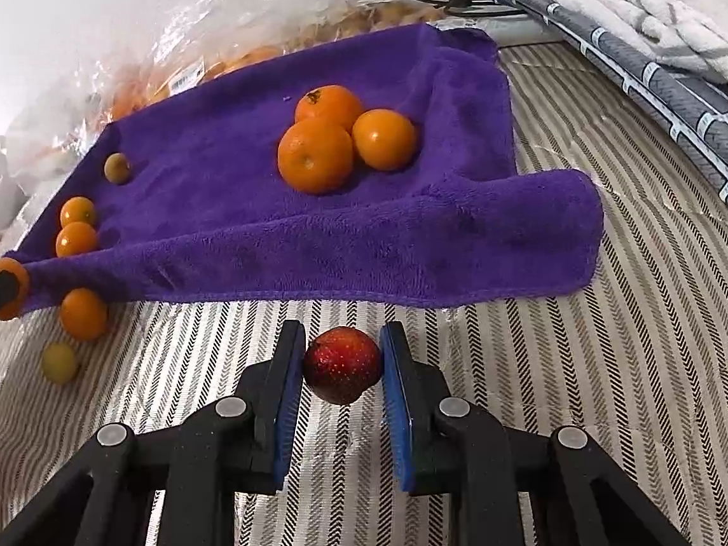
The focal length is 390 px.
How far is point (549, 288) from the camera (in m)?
0.130
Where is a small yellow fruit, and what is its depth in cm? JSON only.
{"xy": [60, 361], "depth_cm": 16.9}
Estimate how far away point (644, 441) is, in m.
0.082
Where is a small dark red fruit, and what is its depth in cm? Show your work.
Pixel: (343, 365)
Edges: (311, 389), (372, 338)
Span in pixels = sqrt((372 - 311)^2 + (389 - 338)^2) = 80 px
Physical span ≈ 2.3 cm
Depth = focal length * physical span / span in pixels = 390 * 2.3 / 80 = 11.2 cm
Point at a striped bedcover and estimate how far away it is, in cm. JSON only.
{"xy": [653, 341], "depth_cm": 10.2}
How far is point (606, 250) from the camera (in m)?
0.135
